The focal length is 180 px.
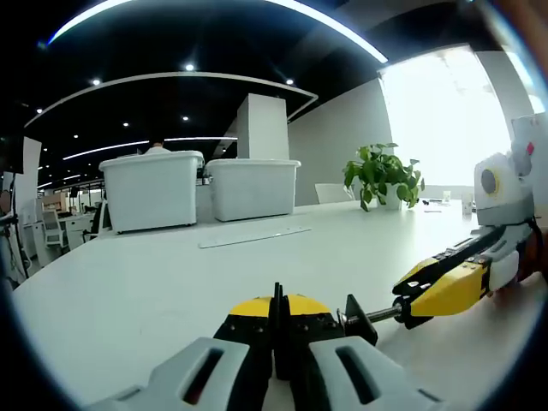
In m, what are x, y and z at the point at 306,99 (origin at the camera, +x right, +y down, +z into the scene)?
(0.551, -2.297, 3.338)

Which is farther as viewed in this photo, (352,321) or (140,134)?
(140,134)

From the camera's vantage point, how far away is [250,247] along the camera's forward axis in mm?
355

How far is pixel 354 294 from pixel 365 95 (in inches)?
121.44

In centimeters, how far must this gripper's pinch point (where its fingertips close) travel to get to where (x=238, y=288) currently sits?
9.9

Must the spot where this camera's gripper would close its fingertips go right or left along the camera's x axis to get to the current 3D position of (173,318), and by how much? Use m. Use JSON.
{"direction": "left", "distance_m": 0.099}

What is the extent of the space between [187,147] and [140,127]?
175.7 centimetres

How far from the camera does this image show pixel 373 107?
2.164m

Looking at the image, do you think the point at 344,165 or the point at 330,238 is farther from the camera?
the point at 344,165

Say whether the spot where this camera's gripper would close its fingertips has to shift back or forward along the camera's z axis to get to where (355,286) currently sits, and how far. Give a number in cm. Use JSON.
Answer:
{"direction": "forward", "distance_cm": 5.6}

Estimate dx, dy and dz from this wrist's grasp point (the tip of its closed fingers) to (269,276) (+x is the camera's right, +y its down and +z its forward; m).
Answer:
(-0.012, 0.041, 0.106)

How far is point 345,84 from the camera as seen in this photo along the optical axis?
2484 mm

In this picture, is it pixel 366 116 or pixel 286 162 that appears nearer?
pixel 286 162

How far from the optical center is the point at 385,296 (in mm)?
147

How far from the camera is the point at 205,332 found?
11.5 centimetres

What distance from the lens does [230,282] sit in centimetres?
21.0

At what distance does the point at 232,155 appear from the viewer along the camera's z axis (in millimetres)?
5269

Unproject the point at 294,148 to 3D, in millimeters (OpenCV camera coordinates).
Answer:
(359, -1440, 4235)

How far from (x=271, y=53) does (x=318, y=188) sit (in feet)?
7.325

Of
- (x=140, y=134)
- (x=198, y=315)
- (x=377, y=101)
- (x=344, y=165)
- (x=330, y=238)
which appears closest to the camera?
(x=198, y=315)

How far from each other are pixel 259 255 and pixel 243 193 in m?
0.442

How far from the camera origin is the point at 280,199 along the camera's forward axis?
80.2cm

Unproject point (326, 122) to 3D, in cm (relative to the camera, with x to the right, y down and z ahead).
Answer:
(90.2, -165.1, 317.1)

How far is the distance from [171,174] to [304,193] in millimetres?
3591

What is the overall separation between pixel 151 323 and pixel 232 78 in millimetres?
3156

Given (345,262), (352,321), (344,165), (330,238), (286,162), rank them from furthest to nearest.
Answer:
(344,165) → (286,162) → (330,238) → (345,262) → (352,321)

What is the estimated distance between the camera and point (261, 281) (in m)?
0.216
